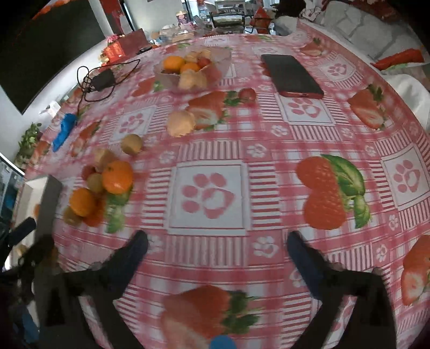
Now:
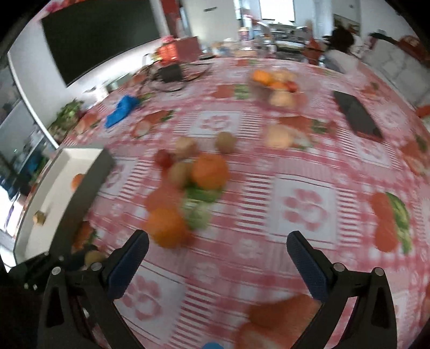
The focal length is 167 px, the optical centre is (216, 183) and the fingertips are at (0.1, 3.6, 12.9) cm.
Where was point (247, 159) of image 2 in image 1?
[152, 155]
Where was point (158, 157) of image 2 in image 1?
[84, 173]
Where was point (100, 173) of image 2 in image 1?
[53, 197]
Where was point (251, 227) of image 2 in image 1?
[153, 222]
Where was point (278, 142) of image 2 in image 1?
[178, 129]
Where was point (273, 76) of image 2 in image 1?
[187, 59]
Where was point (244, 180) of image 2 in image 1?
[149, 177]
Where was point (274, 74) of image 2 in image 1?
[186, 57]
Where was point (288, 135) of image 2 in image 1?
[190, 118]
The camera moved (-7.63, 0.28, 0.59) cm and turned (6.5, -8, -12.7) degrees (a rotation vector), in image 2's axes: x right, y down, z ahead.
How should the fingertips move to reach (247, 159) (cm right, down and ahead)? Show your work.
In image 1: (152, 155)
Lens distortion: small
Without the rotation = (152, 155) rotated by (-6.5, 8, 12.7) degrees = (183, 165)
Shift in x = 183 - 247 = -64 px
Pixels from centre = 183 - 216 = -33 px
Depth = (focal length * move right - pixels from centre * move ahead) / shift = (167 * (-7.63) - (-33) * 0.59) / (-64) = (-1274.21 - (-19.47)) / (-64) = -1254.74 / (-64) = 19.6 cm
Right of the camera = (x - centre x) * depth / focal length = (247 - 216) * 19.6 / 167 = 3.6 cm
Down from the camera = (y - centre y) * depth / focal length = (159 - 183) * 19.6 / 167 = -2.8 cm
Offset = (right, down, depth) - fingertips = (3.6, -2.8, 19.6) - (0.1, 3.6, 12.9) = (3.5, -6.4, 6.7) cm
Would closing now pinch that exact spot? no
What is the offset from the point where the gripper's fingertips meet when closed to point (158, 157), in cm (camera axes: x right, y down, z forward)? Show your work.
In image 1: (84, 173)
Lens distortion: too large to triangulate
Estimated depth: about 18.9 cm
Right of the camera: about -7.0 cm
Down from the camera: about -3.2 cm
Offset = (right, down, depth) - fingertips = (-7.0, -3.2, 18.9) - (0.1, 3.6, 12.9) = (-7.1, -6.8, 6.0) cm
Would closing now pinch that exact spot? no
